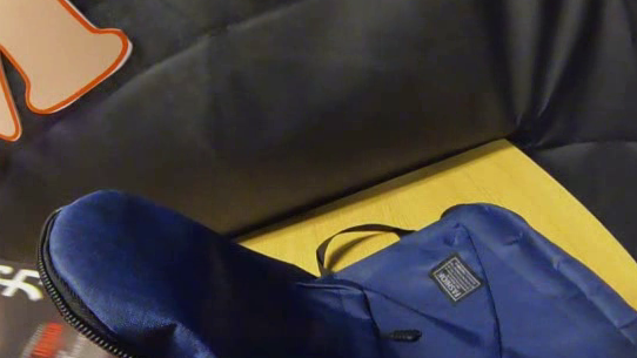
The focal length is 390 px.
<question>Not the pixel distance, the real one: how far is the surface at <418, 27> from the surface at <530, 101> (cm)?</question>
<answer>About 21.9 cm, straight-line.</answer>
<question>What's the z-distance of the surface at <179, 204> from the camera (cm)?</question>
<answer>It's 48.4 cm away.</answer>
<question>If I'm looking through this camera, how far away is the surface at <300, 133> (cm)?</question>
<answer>Somewhere near 45.3 cm.</answer>
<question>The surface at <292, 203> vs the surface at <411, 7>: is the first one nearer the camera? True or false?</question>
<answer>false</answer>
